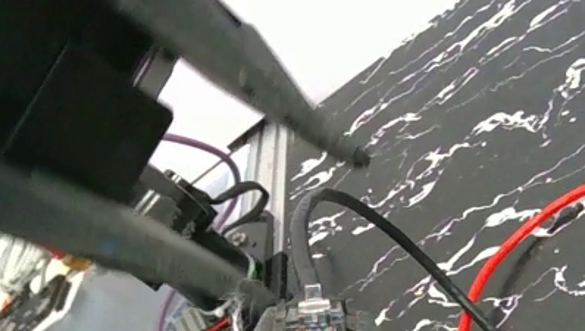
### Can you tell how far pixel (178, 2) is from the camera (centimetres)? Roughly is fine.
about 17 centimetres

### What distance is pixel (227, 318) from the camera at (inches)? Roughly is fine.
about 21 inches

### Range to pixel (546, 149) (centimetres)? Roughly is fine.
about 42 centimetres

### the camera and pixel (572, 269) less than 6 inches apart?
nope

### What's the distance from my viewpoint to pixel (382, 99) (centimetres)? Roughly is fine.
about 64 centimetres

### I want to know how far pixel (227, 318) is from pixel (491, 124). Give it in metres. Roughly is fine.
about 0.27 metres

